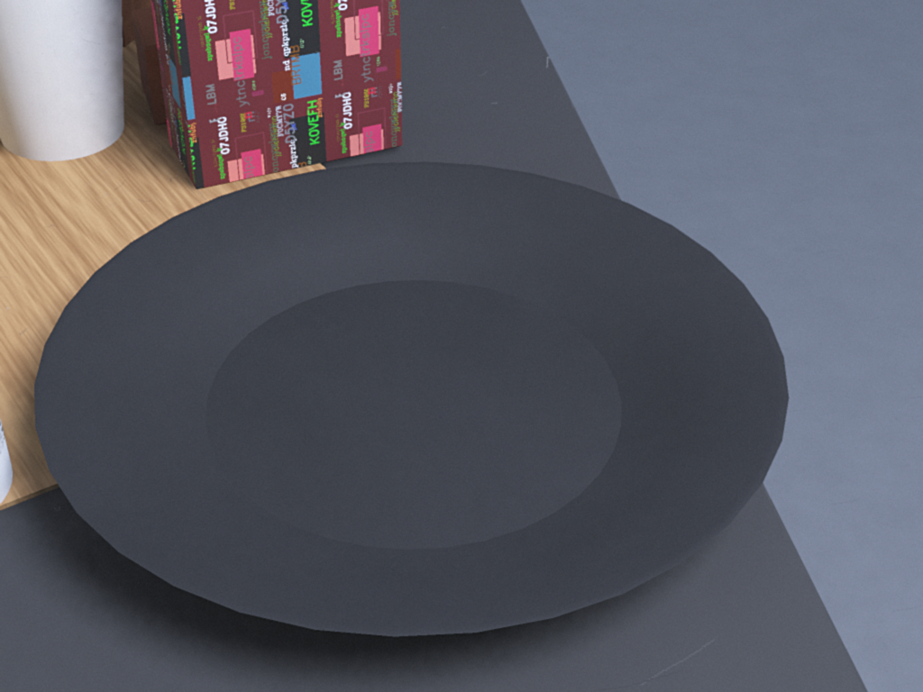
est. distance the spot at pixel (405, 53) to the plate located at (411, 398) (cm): 27
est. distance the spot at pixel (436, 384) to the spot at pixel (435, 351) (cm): 2
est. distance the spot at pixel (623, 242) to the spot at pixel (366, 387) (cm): 12
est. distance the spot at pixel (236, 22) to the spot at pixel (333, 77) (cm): 5
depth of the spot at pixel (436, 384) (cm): 49
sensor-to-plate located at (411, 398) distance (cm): 48
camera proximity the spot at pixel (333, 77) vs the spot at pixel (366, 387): spot at pixel (366, 387)
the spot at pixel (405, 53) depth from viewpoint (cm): 70
